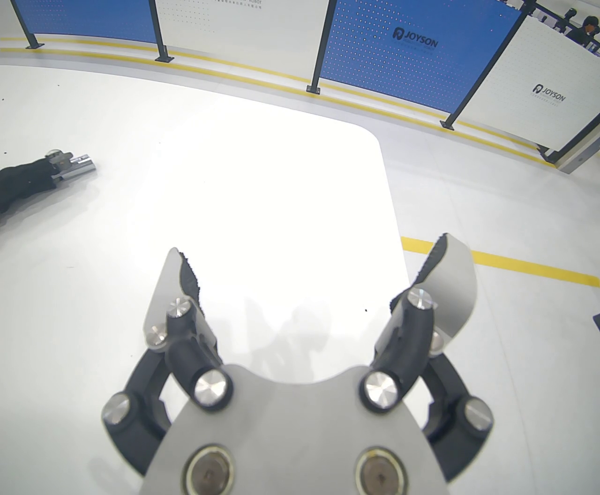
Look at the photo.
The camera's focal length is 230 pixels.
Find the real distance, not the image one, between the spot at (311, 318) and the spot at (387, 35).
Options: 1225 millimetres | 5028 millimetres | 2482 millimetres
2482 millimetres
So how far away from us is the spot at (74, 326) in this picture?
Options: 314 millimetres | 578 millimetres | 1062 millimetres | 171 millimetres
171 millimetres
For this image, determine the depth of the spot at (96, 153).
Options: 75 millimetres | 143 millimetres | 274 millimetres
274 millimetres
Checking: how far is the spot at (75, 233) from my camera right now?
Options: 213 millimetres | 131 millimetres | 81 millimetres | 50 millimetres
213 millimetres
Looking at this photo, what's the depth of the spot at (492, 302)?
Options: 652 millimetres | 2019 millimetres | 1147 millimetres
1147 millimetres
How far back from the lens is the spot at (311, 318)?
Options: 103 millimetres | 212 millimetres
212 millimetres
